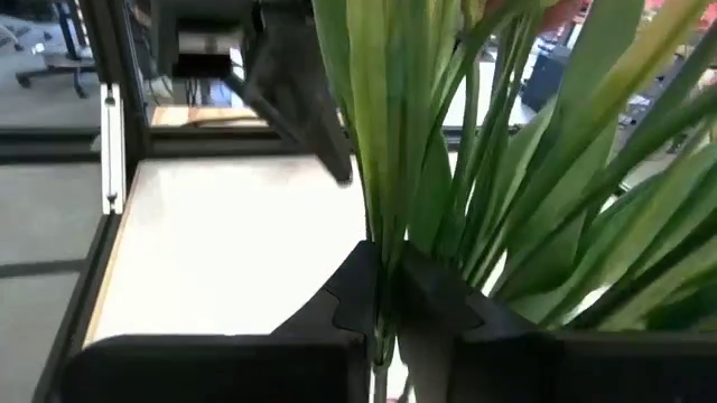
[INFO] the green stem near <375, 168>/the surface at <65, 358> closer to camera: The green stem near <375, 168>
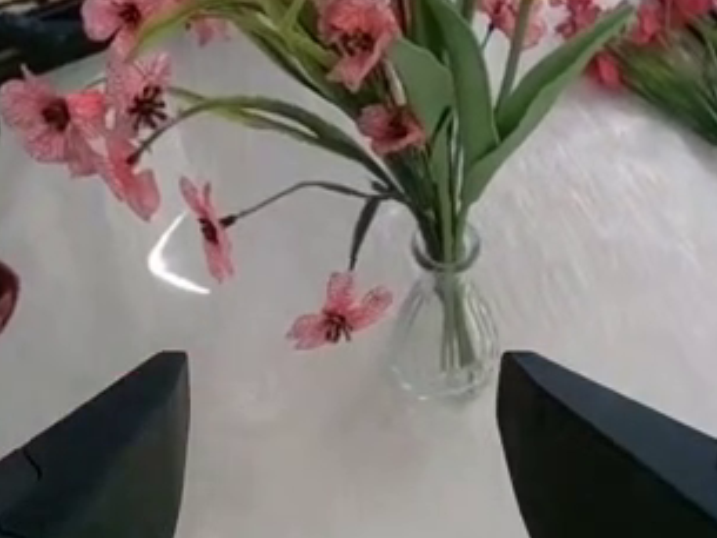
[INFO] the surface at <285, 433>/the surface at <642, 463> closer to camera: The surface at <642, 463>
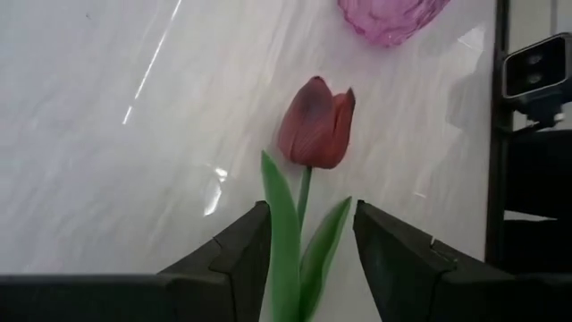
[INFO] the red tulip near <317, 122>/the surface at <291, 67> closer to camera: The red tulip near <317, 122>
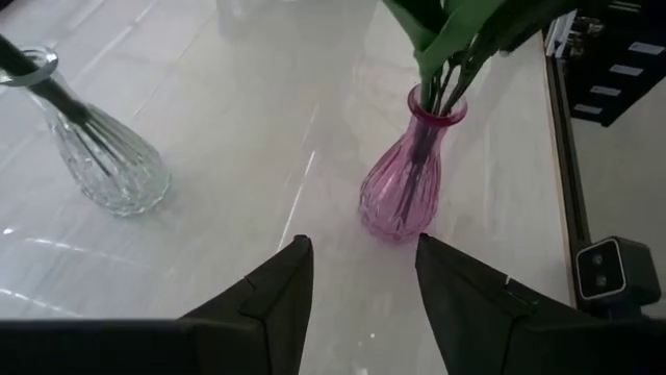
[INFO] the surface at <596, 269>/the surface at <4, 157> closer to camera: The surface at <596, 269>
